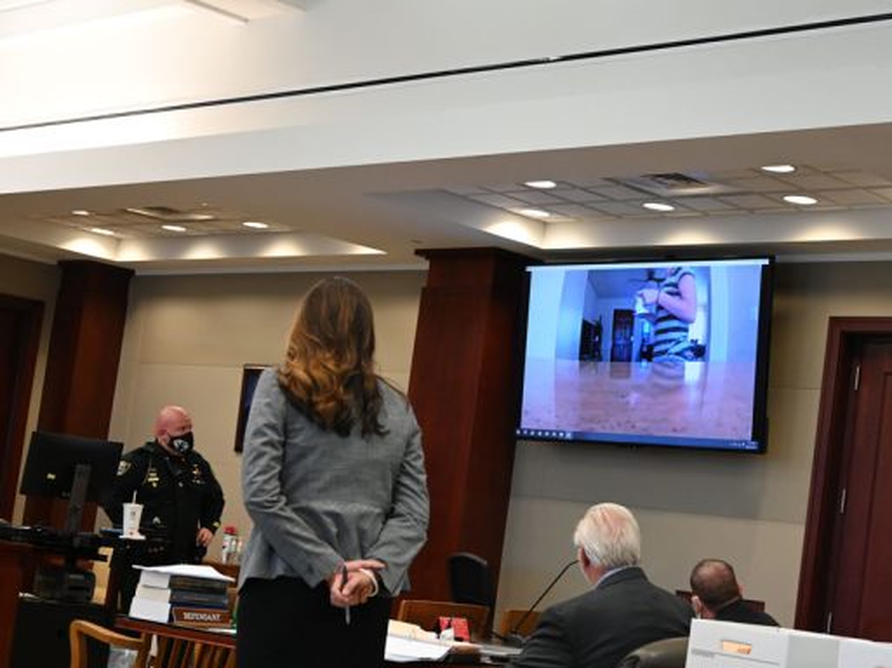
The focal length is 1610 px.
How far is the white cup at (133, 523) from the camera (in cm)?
845.3
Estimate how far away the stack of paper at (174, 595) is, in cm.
517.6
